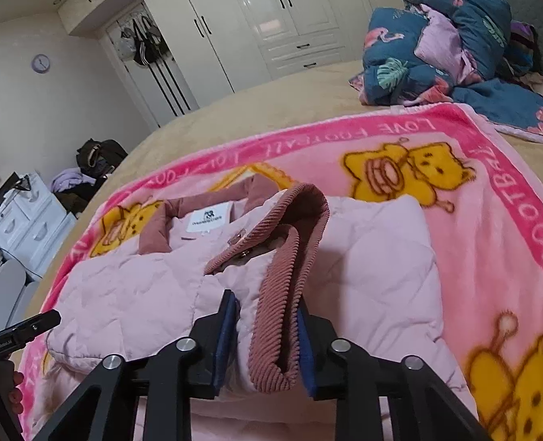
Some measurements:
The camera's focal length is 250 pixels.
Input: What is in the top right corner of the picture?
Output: It is a pile of folded bedding, mostly teal with a patterned print.
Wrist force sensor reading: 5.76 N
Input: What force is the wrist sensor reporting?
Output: The wrist sensor is reporting a force of 5.76 N.
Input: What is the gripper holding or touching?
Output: A light pink garment with brown trim.
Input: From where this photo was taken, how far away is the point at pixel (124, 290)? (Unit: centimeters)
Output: 22.9
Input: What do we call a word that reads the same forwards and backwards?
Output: A word that reads the same in both directions is called a palindrome.
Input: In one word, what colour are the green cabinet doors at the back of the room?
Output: White.
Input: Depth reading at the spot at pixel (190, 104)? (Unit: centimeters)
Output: 284.7
